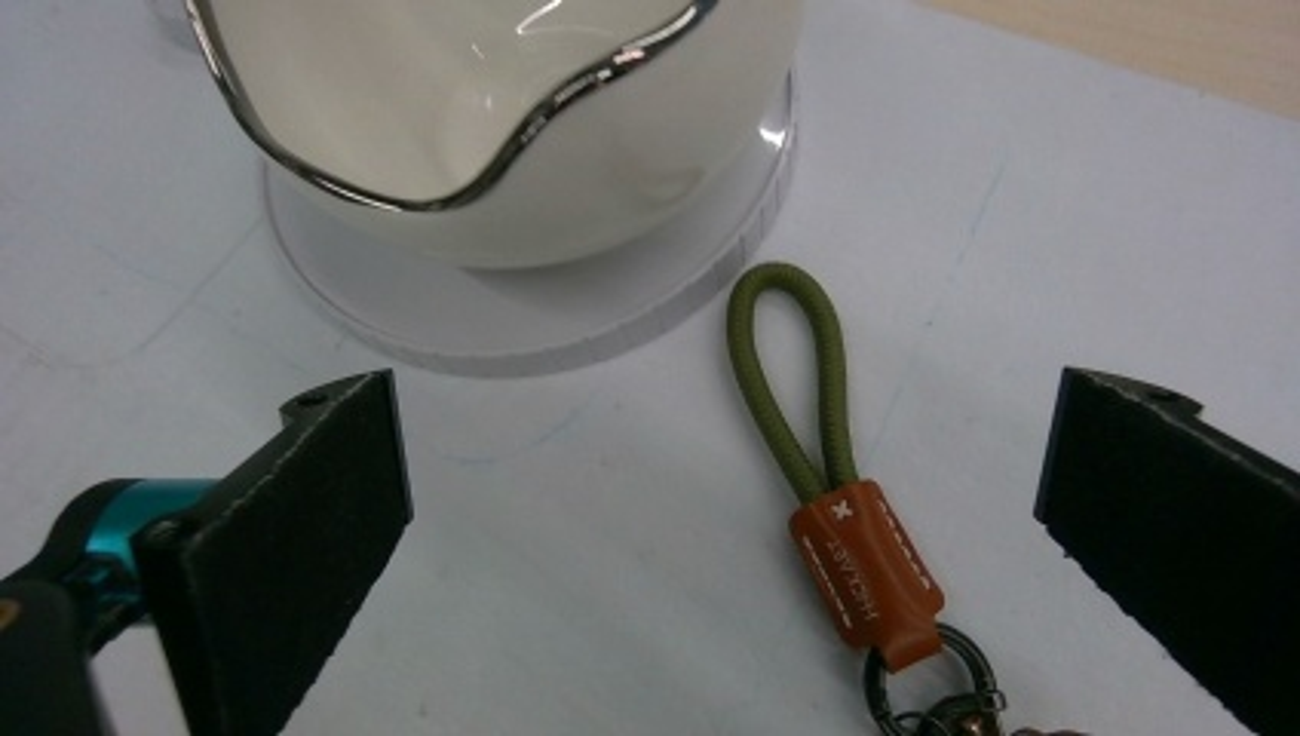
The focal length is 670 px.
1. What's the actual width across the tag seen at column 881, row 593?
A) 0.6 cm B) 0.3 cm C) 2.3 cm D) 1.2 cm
C
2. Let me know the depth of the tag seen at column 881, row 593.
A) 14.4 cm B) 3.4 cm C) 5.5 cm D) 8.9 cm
A
